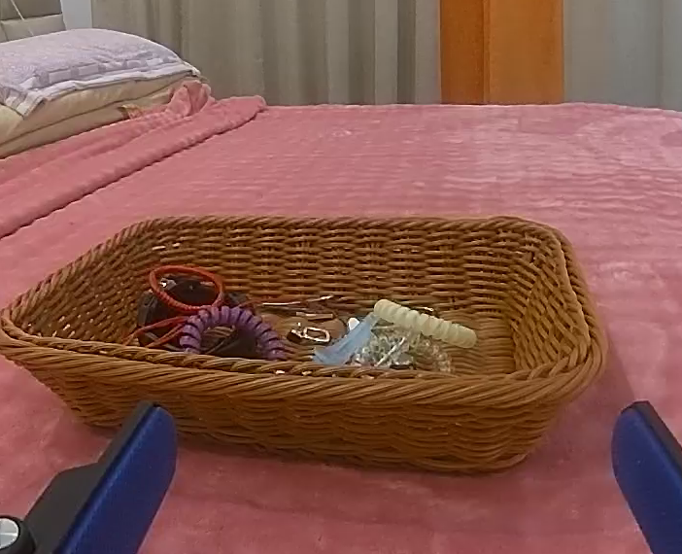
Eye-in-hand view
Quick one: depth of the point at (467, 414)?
21.1 centimetres, roughly.
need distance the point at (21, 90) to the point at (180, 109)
~46.6 centimetres
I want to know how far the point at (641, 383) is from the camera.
It's about 28.8 centimetres away.
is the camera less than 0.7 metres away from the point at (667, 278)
yes
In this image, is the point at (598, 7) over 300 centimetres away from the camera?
no
